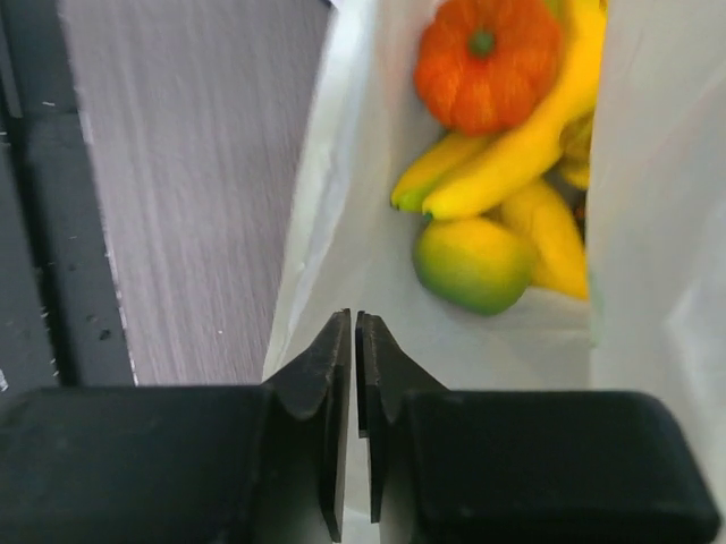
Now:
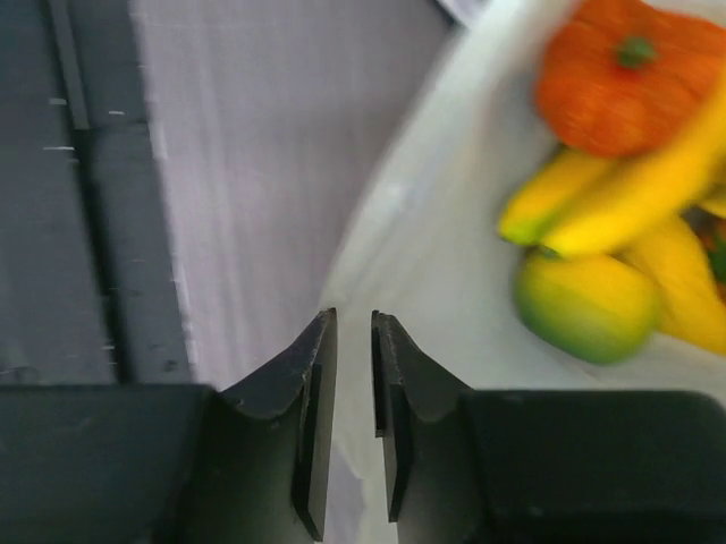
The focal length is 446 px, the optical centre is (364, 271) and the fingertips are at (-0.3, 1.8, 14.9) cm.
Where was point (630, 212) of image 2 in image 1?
[496, 177]
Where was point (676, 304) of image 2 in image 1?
[545, 258]
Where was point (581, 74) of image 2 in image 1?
[444, 64]
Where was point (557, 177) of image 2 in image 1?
[440, 153]
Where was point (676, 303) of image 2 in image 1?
[545, 257]
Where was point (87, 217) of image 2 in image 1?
[21, 197]
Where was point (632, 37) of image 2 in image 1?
[479, 31]
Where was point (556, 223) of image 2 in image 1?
[433, 190]
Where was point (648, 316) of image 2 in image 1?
[522, 270]
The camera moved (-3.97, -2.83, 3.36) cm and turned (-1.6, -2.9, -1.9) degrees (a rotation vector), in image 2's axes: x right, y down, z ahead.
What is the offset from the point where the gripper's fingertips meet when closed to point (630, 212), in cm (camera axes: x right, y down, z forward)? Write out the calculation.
In image 1: (496, 177)
Lens distortion: small
Without the rotation = (496, 177) rotated by (1.6, 2.9, 1.9) degrees = (525, 167)
Shift in x = 525 - 630 = -105 px
Pixels from centre = 525 - 364 = 161 px
Depth = (focal length · move right - pixels from centre · move ahead) / shift = (446 · (-3.97) - 161 · 3.36) / (-105) = (-1770.62 - 540.96) / (-105) = -2311.58 / (-105) = 22.0 cm
Right of the camera ≈ 13.3 cm
Down from the camera ≈ -3.0 cm
From the fingertips = (right, down, depth) - fingertips = (13.3, -3.0, 22.0) - (-0.3, 1.8, 14.9) = (13.6, -4.8, 7.1) cm
Between the fingers? no
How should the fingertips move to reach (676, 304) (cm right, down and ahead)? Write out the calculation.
In image 1: (545, 258)
Lens distortion: small
Without the rotation = (545, 258) rotated by (1.6, 2.9, 1.9) degrees = (573, 252)
Shift in x = 573 - 676 = -103 px
Pixels from centre = 573 - 364 = 209 px
Depth = (focal length · move right - pixels from centre · move ahead) / shift = (446 · (-3.97) - 209 · 3.36) / (-103) = (-1770.62 - 702.24) / (-103) = -2472.86 / (-103) = 24.0 cm
Right of the camera ≈ 17.0 cm
Down from the camera ≈ 1.8 cm
From the fingertips = (right, down, depth) - fingertips = (17.0, 1.8, 24.0) - (-0.3, 1.8, 14.9) = (17.3, 0.0, 9.1) cm
Between the fingers? no
